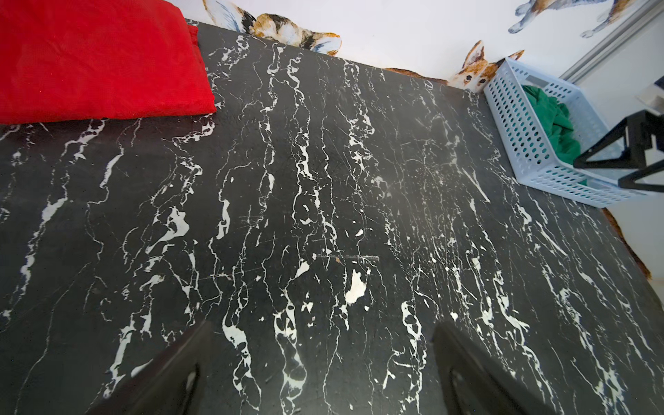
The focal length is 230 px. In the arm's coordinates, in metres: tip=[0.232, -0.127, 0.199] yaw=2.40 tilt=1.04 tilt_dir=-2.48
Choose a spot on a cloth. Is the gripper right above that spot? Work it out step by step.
Cloth: pixel (102, 58)
Going straight down, the gripper lands at: (277, 345)
Offset right in the picture ≈ -0.260 m
Offset up in the picture ≈ 0.295 m
Picture right, in the arm's axes = (cos(yaw), sin(yaw)) = (cos(2.40), sin(2.40)) = (-0.737, 0.675)
Picture up, in the arm's axes = (-sin(yaw), cos(yaw)) = (-0.675, -0.737)
Move = offset right × picture right + offset up × picture up = -0.260 × (-0.737, 0.675) + 0.295 × (-0.675, -0.737) = (-0.008, -0.393) m
Goal = tip + move = (0.232, -0.127) + (-0.008, -0.393) = (0.224, -0.520) m
Length of the move = √((-0.008)² + (-0.393)²) = 0.393 m
Lined up (within 0.02 m)? 0.393 ≥ 0.02, so no
